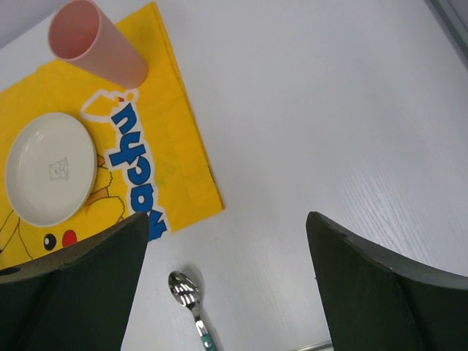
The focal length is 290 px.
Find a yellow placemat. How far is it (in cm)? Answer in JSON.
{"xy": [153, 170], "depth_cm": 45.5}
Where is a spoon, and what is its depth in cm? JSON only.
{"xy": [184, 290], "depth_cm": 40.1}
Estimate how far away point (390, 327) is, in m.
0.072
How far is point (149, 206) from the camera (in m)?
0.451
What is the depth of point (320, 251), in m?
0.127
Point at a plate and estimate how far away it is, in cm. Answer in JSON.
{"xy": [51, 162], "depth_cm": 51.3}
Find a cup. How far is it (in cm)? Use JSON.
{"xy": [85, 39], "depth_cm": 41.8}
